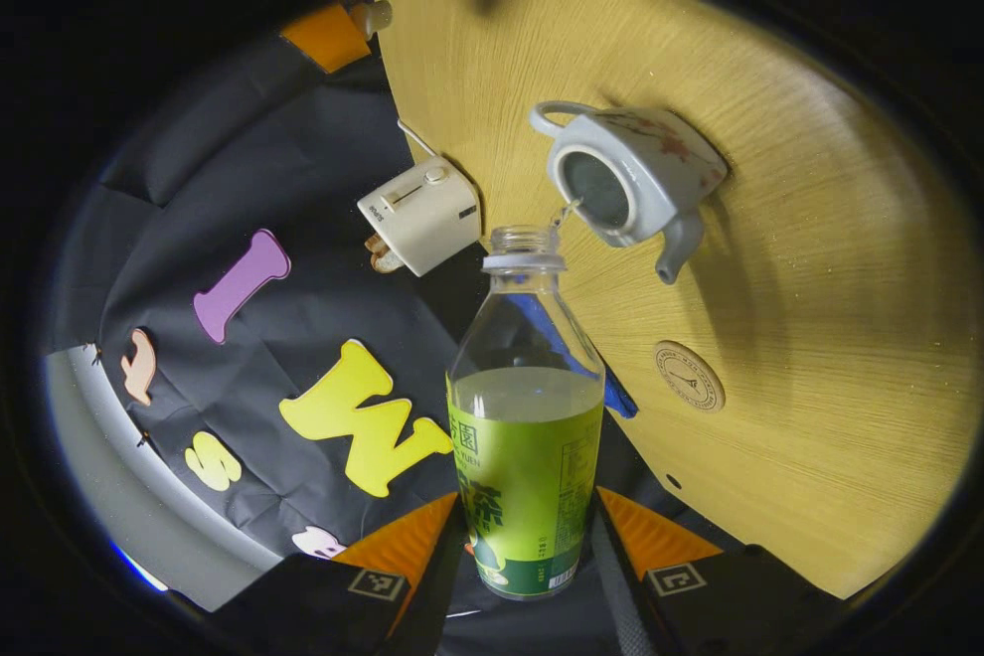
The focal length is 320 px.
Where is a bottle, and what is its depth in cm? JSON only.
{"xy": [525, 374], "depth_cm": 9.7}
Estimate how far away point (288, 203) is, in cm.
43.8
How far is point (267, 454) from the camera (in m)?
0.590
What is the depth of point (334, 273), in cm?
55.1
